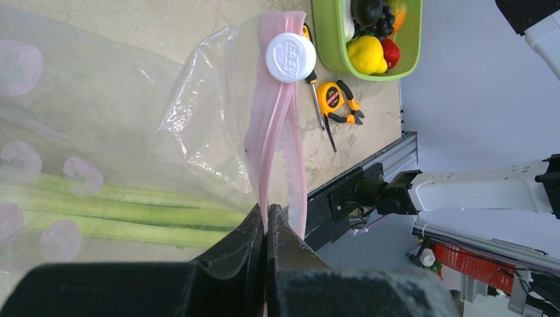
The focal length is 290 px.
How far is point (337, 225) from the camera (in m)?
0.619
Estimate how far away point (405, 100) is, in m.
0.803
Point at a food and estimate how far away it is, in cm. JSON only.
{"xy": [364, 47], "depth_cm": 52.7}
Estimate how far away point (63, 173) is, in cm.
31.0
